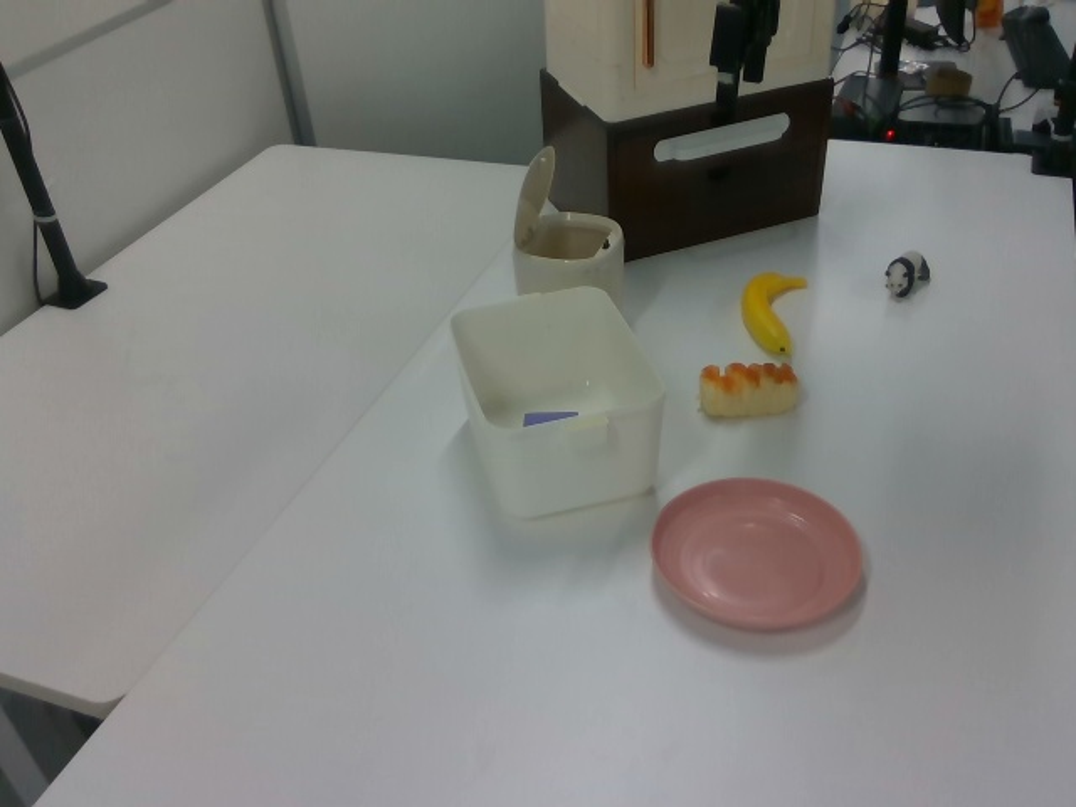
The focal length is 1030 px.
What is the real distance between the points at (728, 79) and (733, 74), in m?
0.008
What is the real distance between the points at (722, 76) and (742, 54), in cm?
2.9
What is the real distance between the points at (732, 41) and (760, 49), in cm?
12.1
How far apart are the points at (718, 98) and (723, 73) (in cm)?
2.7
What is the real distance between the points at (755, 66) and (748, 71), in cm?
1.0
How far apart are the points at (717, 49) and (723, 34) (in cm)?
1.8
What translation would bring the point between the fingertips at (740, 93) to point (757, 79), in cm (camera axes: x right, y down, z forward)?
2.4, -2.3, 2.8
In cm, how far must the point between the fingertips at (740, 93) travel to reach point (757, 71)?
4.5
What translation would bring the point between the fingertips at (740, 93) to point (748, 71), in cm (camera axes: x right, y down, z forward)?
1.5, -3.3, 2.8
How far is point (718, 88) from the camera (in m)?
1.064
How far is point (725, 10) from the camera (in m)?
1.009
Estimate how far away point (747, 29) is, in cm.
104.6
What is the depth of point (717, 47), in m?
1.031
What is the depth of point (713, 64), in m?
1.035
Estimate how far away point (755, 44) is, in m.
1.124
